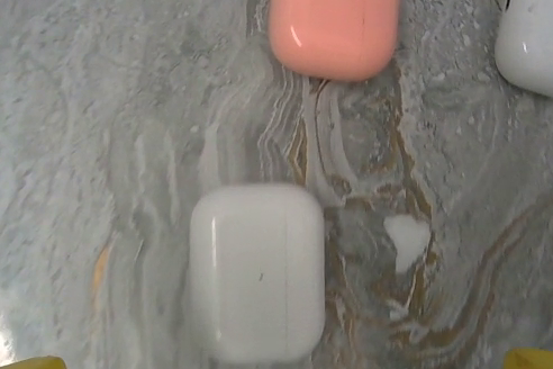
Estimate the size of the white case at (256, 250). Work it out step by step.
Actual size ≈ 5.7 cm
Edge pixels: (256, 185), (256, 362)
Size in the image = 362 − 185 = 177 px
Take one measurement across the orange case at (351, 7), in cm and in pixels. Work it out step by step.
Actual size ≈ 4.4 cm
Edge pixels: (269, 3), (397, 10)
Size in the image = √((397 − 269)² + (10 − 3)²) = 128 px
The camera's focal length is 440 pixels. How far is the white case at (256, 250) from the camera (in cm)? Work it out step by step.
Distance from the camera = focal length × actual size / size in the image = 440 × 5.7 / 177 = 14.2 cm
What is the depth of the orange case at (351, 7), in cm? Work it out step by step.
Distance from the camera = focal length × actual size / size in the image = 440 × 4.4 / 128 = 15.1 cm
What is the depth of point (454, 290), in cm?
17.2
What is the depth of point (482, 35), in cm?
17.4
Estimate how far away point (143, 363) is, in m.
0.152
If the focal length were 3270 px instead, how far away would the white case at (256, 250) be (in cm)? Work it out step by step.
Distance from the camera = focal length × actual size / size in the image = 3270 × 5.7 / 177 = 105.3 cm
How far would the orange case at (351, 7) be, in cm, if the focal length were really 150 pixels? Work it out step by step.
Distance from the camera = focal length × actual size / size in the image = 150 × 4.4 / 128 = 5.2 cm
